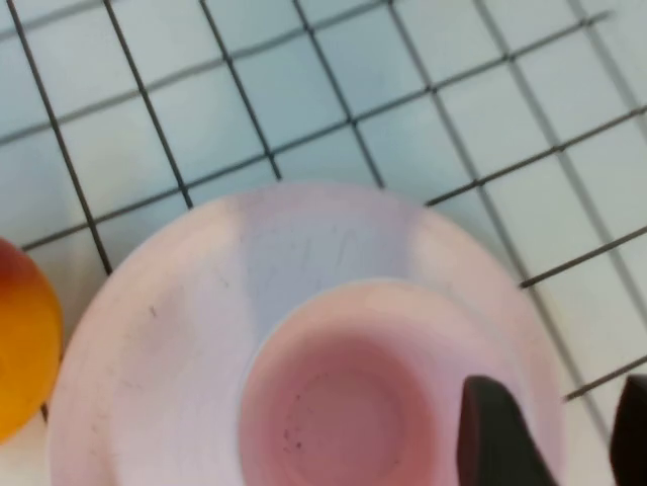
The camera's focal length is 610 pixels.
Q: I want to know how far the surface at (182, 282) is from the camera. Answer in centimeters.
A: About 26.4cm
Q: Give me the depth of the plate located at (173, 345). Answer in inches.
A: About 10.2in
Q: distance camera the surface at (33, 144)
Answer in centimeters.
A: About 27.3cm
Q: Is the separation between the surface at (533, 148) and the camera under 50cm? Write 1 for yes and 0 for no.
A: 1
